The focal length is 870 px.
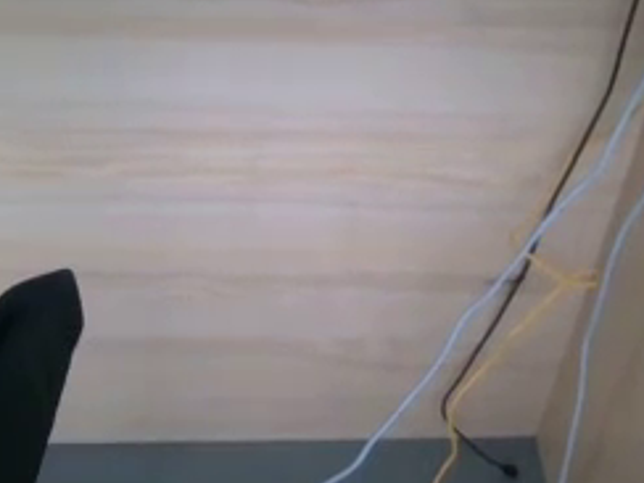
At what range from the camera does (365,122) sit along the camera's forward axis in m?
0.950

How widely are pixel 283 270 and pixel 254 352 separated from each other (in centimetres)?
14.7

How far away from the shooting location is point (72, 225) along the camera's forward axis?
3.332 feet

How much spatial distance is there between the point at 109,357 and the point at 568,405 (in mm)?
615

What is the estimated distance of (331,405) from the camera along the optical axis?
123.4cm

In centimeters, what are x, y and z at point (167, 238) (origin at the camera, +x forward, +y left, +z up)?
(103.5, 17.5, 0.0)

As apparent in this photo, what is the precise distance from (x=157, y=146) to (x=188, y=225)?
0.359 feet

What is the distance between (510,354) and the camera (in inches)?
46.65

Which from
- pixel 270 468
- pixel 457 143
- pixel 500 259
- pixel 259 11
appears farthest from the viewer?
pixel 270 468

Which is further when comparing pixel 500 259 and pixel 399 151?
pixel 500 259

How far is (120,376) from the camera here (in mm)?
1177

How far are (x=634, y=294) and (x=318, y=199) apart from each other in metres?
0.371

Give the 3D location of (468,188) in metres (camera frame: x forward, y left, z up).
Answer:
(1.007, -0.169, 0.057)

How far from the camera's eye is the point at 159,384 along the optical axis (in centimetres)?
118.9

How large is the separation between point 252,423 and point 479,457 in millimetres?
335

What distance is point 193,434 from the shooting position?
1.265m

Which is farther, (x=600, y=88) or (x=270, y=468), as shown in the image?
(x=270, y=468)

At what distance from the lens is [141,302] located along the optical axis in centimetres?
109.4

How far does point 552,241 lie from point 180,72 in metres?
0.476

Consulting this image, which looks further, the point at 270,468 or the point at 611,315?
the point at 270,468

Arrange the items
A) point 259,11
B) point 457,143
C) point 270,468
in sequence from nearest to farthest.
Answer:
1. point 259,11
2. point 457,143
3. point 270,468

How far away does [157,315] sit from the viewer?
1.108 metres

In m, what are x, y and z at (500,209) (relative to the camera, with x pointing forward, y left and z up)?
(1.028, -0.210, 0.034)
